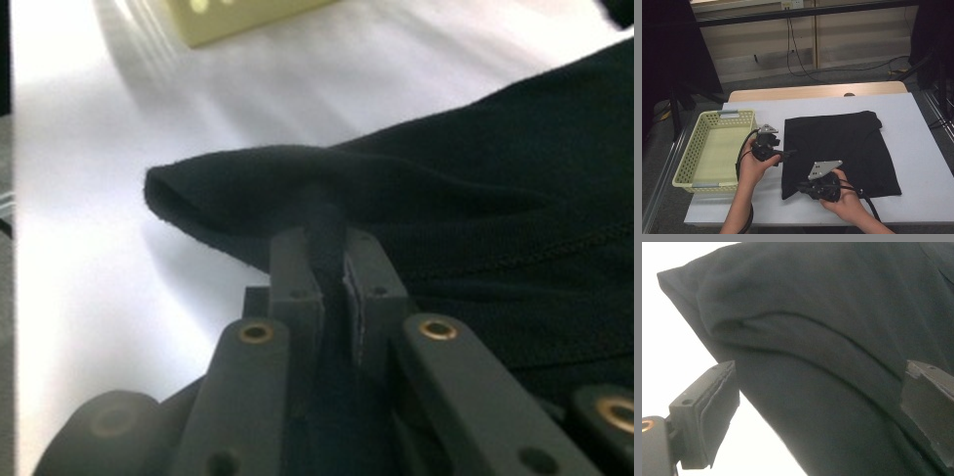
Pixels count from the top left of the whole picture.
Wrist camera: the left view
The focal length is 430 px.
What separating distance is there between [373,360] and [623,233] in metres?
0.104

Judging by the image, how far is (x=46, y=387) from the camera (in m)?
0.123

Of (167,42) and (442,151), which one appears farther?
(167,42)

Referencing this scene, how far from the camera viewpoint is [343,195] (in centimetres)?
15.1

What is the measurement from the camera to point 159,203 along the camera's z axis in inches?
5.79

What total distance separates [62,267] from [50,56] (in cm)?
15.7

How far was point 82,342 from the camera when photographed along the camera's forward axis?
5.18 inches

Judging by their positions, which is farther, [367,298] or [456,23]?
[456,23]

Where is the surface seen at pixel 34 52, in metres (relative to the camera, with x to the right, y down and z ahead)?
(-0.168, -0.110, 0.241)

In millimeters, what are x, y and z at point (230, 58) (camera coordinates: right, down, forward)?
(-45, -93, 219)

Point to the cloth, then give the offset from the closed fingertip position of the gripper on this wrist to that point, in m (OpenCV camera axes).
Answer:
(503, 169), offset (0.073, -0.033, 0.061)

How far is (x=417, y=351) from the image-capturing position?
71mm

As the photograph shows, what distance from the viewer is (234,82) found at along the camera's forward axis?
0.206m

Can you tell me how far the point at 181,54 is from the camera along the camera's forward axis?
225 millimetres

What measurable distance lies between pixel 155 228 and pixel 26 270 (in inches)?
1.95

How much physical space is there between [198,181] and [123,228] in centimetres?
3.9

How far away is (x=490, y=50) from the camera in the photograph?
20.6cm

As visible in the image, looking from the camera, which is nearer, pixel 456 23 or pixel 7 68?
pixel 456 23
